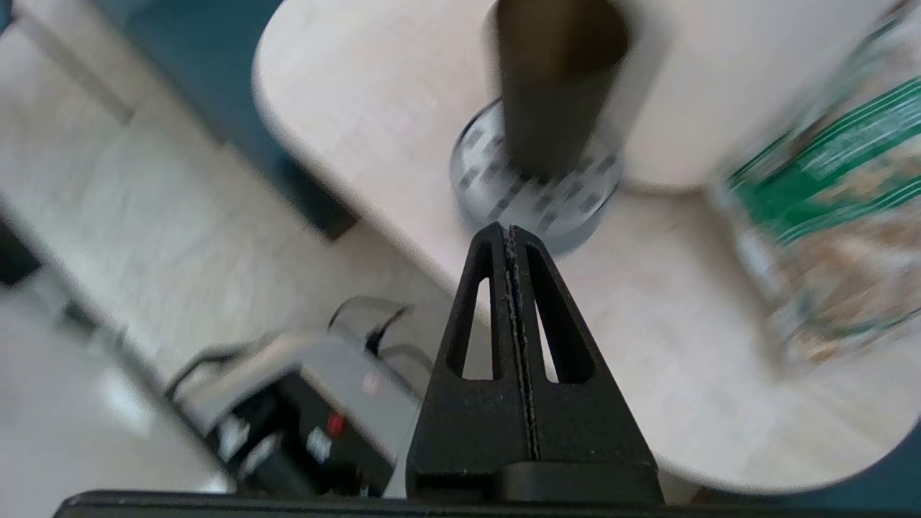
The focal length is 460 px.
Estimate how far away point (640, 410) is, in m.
0.304
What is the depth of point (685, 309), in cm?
32.8
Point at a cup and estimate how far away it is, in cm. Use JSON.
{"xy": [557, 86], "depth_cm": 23.3}
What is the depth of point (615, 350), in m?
0.320
